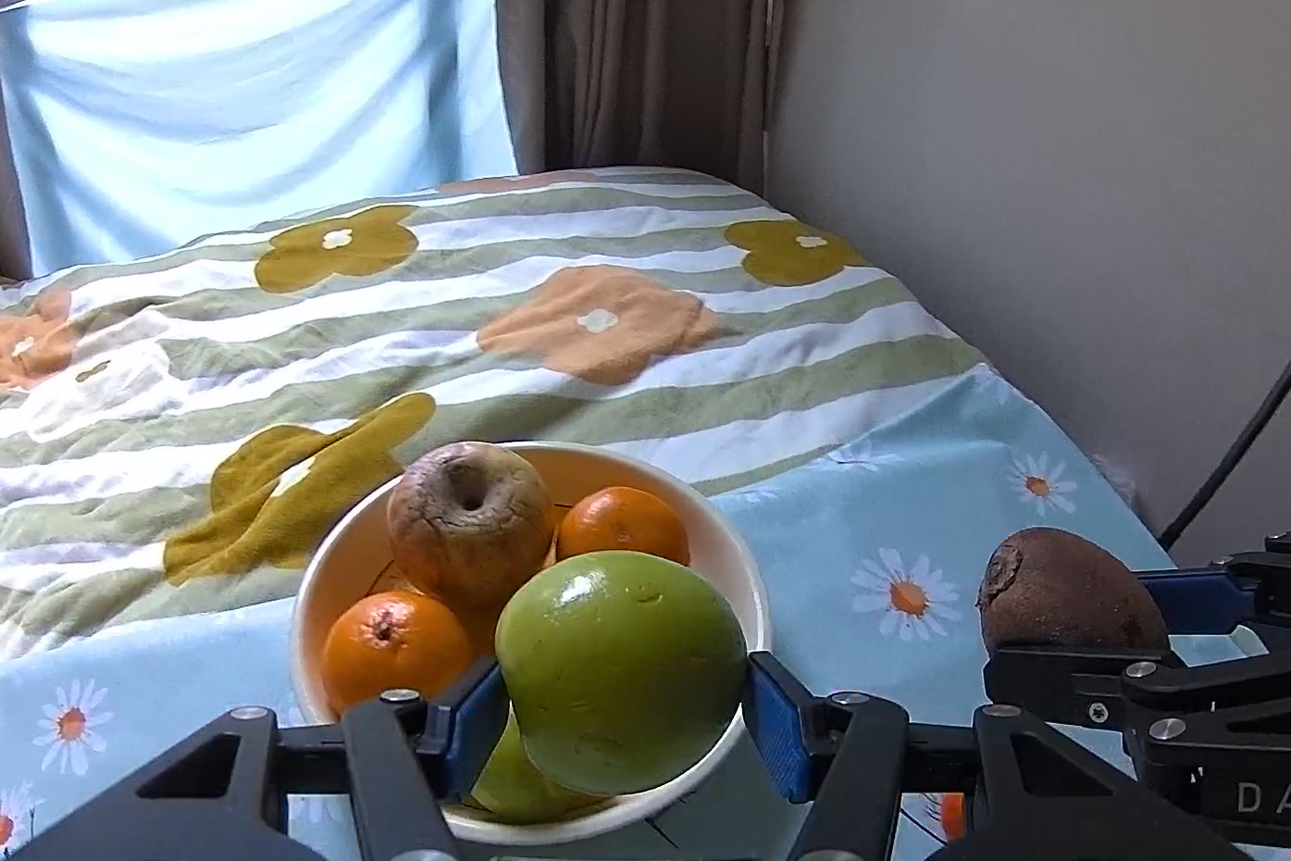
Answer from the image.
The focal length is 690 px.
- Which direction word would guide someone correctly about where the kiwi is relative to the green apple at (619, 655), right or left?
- Right
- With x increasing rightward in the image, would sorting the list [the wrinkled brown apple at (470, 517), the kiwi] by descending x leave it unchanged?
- No
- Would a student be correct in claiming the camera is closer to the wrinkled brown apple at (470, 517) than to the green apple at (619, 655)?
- No
